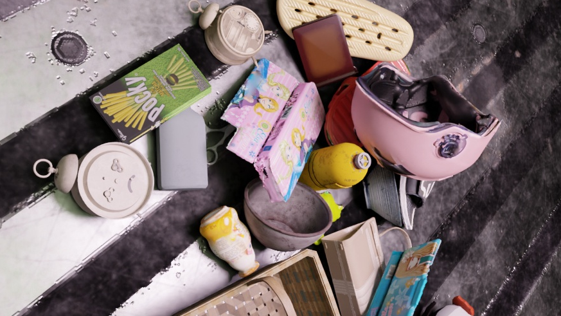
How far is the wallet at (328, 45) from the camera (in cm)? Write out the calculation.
Endpoints: (314, 20), (334, 81)
Real size ≈ 11.3 cm
Size in pixels = √((334 - 314)² + (81 - 20)²) = 64 px
Focal length ≈ 590 px
Distance from the camera = focal length · real size / size in pixels = 590 · 11.3 / 64 = 104.2 cm
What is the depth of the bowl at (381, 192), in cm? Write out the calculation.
Endpoints: (376, 165), (402, 226)
Real size ≈ 12.1 cm
Size in pixels = √((402 - 376)² + (226 - 165)²) = 66 px
Distance from the camera = focal length · real size / size in pixels = 590 · 12.1 / 66 = 108.2 cm
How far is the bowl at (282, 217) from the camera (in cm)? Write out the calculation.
Endpoints: (244, 214), (331, 214)
Real size ≈ 13.8 cm
Size in pixels = 331 - 244 = 87 px
Distance from the camera = focal length · real size / size in pixels = 590 · 13.8 / 87 = 93.6 cm
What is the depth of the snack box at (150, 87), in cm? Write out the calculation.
Endpoints: (104, 121), (196, 65)
Real size ≈ 15.4 cm
Size in pixels = √((196 - 104)² + (121 - 65)²) = 108 px
Distance from the camera = focal length · real size / size in pixels = 590 · 15.4 / 108 = 84.1 cm
